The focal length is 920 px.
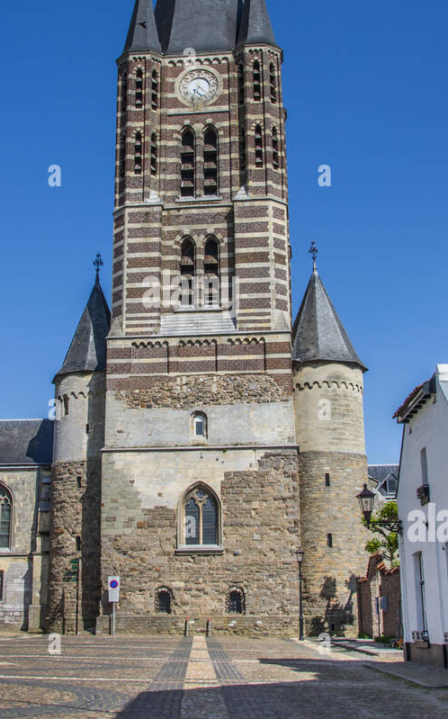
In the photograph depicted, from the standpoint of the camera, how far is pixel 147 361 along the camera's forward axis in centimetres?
3699

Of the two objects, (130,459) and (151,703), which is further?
(130,459)

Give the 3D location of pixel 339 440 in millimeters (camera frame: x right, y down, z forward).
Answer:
(4634, 3244, 37073)

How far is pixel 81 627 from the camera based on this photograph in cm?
3689

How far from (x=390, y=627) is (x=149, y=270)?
1753cm

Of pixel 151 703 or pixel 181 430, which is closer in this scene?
pixel 151 703

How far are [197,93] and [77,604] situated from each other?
22.9m

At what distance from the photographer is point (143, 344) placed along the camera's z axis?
122 ft

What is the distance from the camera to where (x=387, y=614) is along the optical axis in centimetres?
2895

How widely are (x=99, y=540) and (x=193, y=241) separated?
13.2 m

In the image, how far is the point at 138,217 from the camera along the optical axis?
128 feet

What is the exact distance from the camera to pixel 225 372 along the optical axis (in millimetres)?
36677

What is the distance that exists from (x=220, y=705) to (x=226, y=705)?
0.27 ft

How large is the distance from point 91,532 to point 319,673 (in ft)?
71.0

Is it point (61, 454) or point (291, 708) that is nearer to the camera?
point (291, 708)

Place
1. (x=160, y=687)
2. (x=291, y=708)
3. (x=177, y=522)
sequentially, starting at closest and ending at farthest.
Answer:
(x=291, y=708) → (x=160, y=687) → (x=177, y=522)

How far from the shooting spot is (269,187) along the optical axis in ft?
128

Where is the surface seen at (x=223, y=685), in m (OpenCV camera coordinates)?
(-0.01, 5.13, 14.58)

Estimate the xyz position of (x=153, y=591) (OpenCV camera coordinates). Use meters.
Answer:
(-2.68, 8.78, 34.82)

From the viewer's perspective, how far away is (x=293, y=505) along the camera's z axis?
35.3 meters

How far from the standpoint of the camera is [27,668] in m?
17.8

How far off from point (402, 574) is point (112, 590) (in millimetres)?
15418

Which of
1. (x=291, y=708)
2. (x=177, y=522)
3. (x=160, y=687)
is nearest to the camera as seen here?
(x=291, y=708)
